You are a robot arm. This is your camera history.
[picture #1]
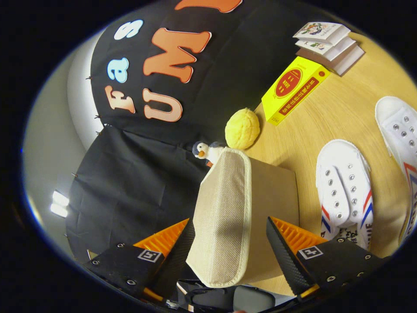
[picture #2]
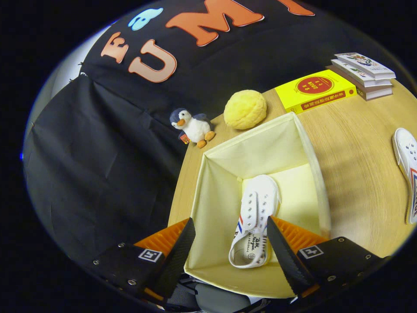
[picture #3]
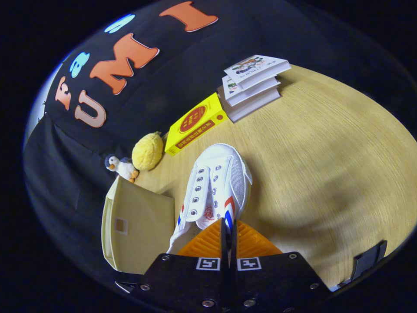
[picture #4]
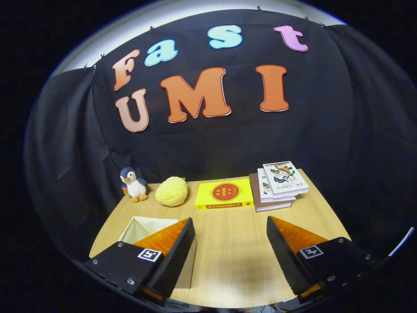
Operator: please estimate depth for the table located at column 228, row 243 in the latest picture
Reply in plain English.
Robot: The photo places the table located at column 228, row 243 in the latest picture at a depth of 0.411 meters.
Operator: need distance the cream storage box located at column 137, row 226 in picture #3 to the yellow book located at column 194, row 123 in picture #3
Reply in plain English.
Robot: The vector from the cream storage box located at column 137, row 226 in picture #3 to the yellow book located at column 194, row 123 in picture #3 has a length of 0.385 meters.
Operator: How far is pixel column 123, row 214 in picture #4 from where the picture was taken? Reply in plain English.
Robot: The distance between the lens and pixel column 123, row 214 in picture #4 is 0.670 meters.
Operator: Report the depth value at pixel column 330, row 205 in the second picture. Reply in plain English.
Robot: Seen from the camera, pixel column 330, row 205 in the second picture lies at a depth of 0.178 meters.
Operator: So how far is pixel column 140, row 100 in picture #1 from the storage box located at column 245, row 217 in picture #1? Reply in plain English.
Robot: From pixel column 140, row 100 in picture #1 to the storage box located at column 245, row 217 in picture #1 it is 1.092 meters.
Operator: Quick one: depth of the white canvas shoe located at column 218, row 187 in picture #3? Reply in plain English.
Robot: The white canvas shoe located at column 218, row 187 in picture #3 appears at a camera distance of 0.157 meters.
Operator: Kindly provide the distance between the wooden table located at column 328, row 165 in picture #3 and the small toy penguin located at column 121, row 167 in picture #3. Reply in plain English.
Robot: In the real scene, the wooden table located at column 328, row 165 in picture #3 and the small toy penguin located at column 121, row 167 in picture #3 are separated by 0.879 meters, point to point.
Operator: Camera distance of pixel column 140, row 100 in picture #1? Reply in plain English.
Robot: The camera sees pixel column 140, row 100 in picture #1 at a depth of 0.905 meters.
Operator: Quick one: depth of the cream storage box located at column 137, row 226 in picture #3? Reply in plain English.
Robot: From the lens, the cream storage box located at column 137, row 226 in picture #3 is about 0.238 meters away.
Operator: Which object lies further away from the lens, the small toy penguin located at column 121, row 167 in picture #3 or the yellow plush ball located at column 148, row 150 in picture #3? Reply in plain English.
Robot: Between the small toy penguin located at column 121, row 167 in picture #3 and the yellow plush ball located at column 148, row 150 in picture #3, the one lying at greater depth is the small toy penguin.
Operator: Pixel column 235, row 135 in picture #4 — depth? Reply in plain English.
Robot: Looking through the camera, pixel column 235, row 135 in picture #4 is about 0.808 meters away.
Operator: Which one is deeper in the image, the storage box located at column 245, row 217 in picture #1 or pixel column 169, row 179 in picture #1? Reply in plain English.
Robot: Given pixel column 169, row 179 in picture #1 and the storage box located at column 245, row 217 in picture #1, the farther one from the lens is pixel column 169, row 179 in picture #1.
